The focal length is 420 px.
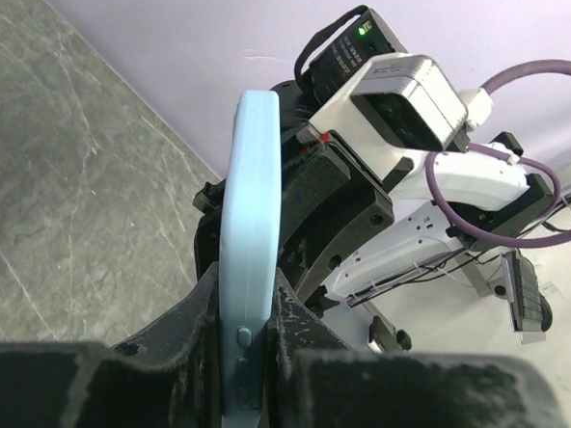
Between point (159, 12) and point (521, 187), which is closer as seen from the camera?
point (521, 187)

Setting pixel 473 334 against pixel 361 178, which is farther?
pixel 473 334

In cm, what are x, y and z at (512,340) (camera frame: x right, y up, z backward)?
(68.2, -38.2, -126.6)

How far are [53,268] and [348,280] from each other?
0.373 meters

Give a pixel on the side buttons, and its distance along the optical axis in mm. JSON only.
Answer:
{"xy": [244, 337], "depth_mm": 92}

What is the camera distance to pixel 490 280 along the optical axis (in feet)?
3.094

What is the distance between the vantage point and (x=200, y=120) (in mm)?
819

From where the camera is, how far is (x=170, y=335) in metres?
0.082

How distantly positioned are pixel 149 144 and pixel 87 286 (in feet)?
1.008

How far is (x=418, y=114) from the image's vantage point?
7.47 inches

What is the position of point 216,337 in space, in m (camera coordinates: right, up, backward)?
(-0.016, -0.028, -0.094)

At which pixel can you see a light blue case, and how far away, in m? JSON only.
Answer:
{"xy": [250, 229], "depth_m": 0.083}

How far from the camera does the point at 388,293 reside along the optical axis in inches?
47.04

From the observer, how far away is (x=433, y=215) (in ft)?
1.787

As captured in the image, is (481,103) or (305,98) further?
(305,98)

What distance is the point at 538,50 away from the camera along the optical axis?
713 millimetres

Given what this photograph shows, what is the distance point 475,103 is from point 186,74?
66.2 centimetres

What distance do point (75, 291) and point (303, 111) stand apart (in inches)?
13.58

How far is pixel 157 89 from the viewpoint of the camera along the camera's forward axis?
2.592 feet
